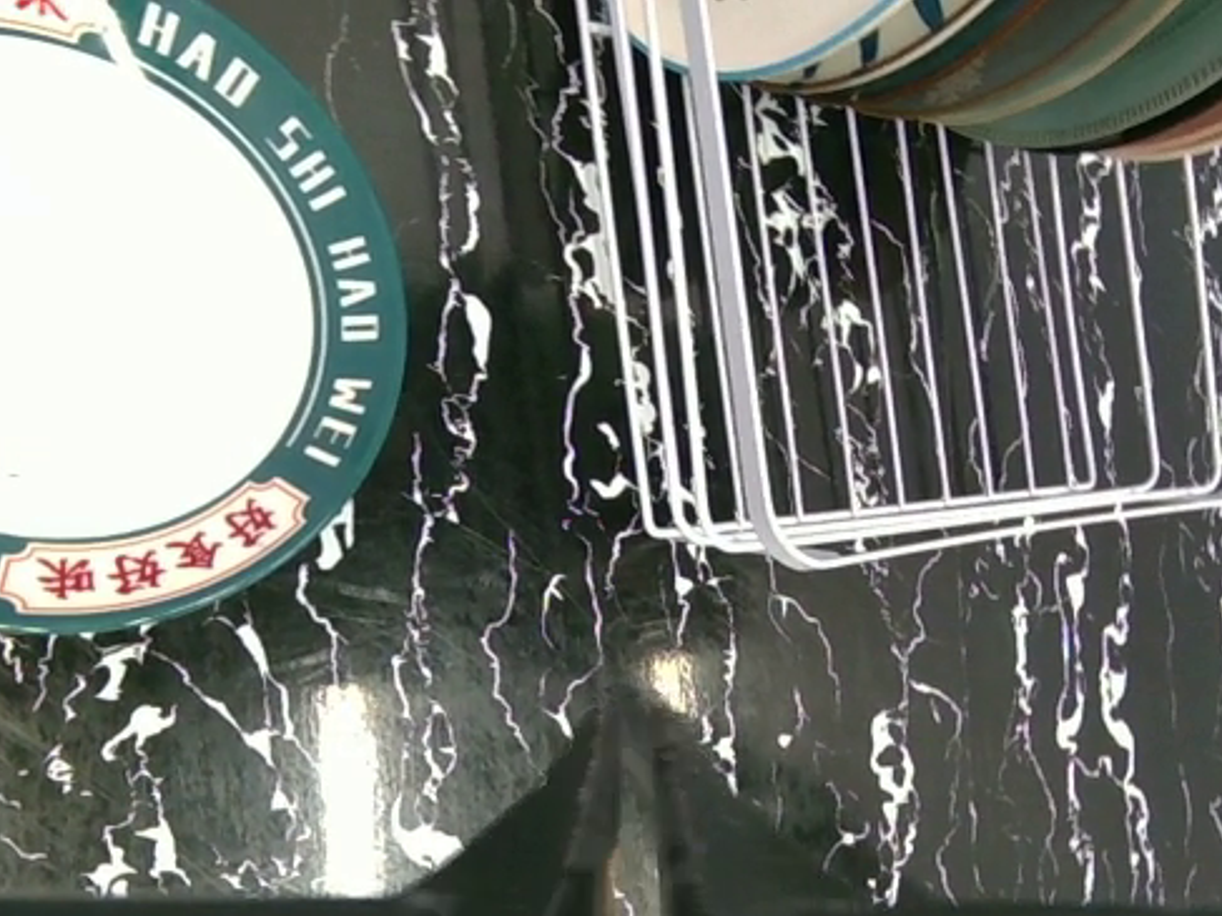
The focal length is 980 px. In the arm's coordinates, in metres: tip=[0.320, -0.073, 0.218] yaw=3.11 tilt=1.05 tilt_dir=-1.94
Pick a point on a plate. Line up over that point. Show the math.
Plate: pixel (131, 302)
Spot straight below the gripper: (335, 712)
Error right in the image ≈ -0.069 m
Error up in the image ≈ 0.125 m
Image right, in the arm's axes = (cos(yaw), sin(yaw)) = (cos(3.11), sin(3.11)) = (-1.000, 0.032)
Image up, in the arm's axes = (-sin(yaw), cos(yaw)) = (-0.032, -1.000)
Move = error right × image right + error up × image up = -0.069 × (-1.000, 0.032) + 0.125 × (-0.032, -1.000) = (0.065, -0.127) m
Target = tip + move = (0.320, -0.073) + (0.065, -0.127) = (0.385, -0.200) m
Length of the move = √(0.065² + (-0.127)²) = 0.143 m
Lined up to begin with (within 0.02 m)? 0.143 ≥ 0.02, so no
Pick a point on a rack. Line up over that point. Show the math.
Rack: pixel (866, 309)
Spot straight below the gripper: (335, 712)
Error right in the image ≈ 0.234 m
Error up in the image ≈ 0.188 m
Image right, in the arm's axes = (cos(yaw), sin(yaw)) = (cos(3.11), sin(3.11)) = (-1.000, 0.032)
Image up, in the arm's axes = (-sin(yaw), cos(yaw)) = (-0.032, -1.000)
Move = error right × image right + error up × image up = 0.234 × (-1.000, 0.032) + 0.188 × (-0.032, -1.000) = (-0.240, -0.181) m
Target = tip + move = (0.320, -0.073) + (-0.240, -0.181) = (0.080, -0.254) m
Length of the move = √((-0.240)² + (-0.181)²) = 0.301 m
Lined up to begin with (within 0.02 m)? 0.301 ≥ 0.02, so no
